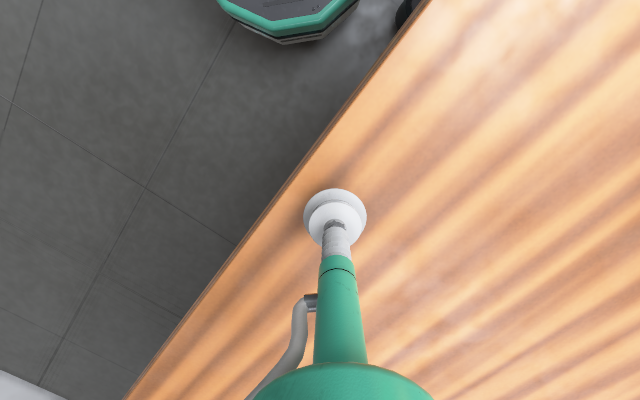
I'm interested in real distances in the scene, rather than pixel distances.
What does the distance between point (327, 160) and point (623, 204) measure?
0.236 meters

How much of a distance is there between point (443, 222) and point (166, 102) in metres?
1.205

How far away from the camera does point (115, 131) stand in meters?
1.139

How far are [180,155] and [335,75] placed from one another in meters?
0.739

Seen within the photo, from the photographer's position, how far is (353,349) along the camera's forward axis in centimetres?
8.2

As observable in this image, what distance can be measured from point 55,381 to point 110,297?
0.905 meters

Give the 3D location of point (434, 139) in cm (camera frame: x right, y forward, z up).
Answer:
(8.5, 19.9, 4.5)

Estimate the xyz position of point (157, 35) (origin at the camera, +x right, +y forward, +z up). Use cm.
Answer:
(-60.9, 100.3, 61.7)

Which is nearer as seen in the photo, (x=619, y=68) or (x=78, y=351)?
(x=619, y=68)

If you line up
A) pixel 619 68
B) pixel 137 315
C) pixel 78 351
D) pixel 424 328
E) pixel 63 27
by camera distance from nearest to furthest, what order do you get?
pixel 619 68, pixel 424 328, pixel 63 27, pixel 137 315, pixel 78 351

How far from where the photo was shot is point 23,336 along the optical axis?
5.263 feet

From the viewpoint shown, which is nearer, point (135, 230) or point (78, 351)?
point (135, 230)

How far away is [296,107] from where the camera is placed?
1077 mm

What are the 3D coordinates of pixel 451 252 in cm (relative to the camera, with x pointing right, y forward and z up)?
(11.4, 23.2, -4.6)

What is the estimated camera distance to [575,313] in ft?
0.823

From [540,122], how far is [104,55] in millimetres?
1395

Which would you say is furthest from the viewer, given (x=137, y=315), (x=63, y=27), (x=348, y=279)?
(x=137, y=315)

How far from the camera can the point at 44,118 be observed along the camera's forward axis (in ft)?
3.708

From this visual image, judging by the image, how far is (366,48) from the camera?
3.258 feet

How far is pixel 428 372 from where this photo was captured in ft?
0.938

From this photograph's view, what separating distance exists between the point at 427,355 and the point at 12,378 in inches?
107.36

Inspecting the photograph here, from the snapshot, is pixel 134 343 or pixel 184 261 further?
pixel 134 343

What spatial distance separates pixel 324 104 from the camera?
3.507 ft
